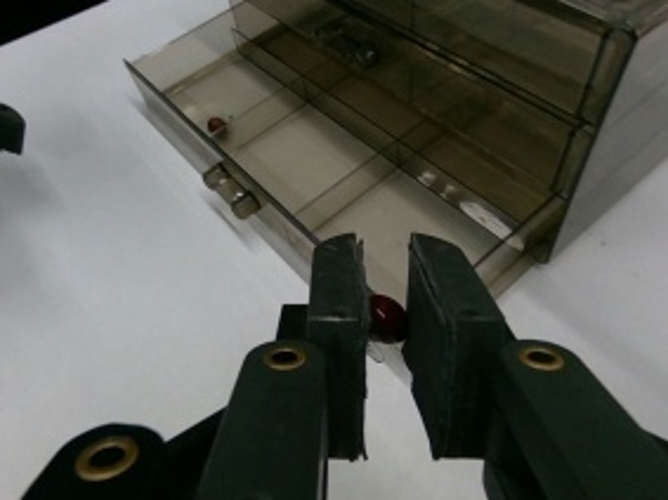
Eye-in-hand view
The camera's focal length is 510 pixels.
farther target (the small glossy red bead @ 383,312, the spot at 57,83): spot at 57,83
the spot at 97,295 camera depth (centimeters): 22.7
nearer to lens (the spot at 536,373 / the spot at 326,281): spot at 536,373
the spot at 253,300 depth (centimeters): 21.6
farthest of the spot at 565,112 and the spot at 27,145: spot at 27,145
3D dist the small glossy red bead @ 383,312 to the spot at 536,373 (centimeters): 3.5
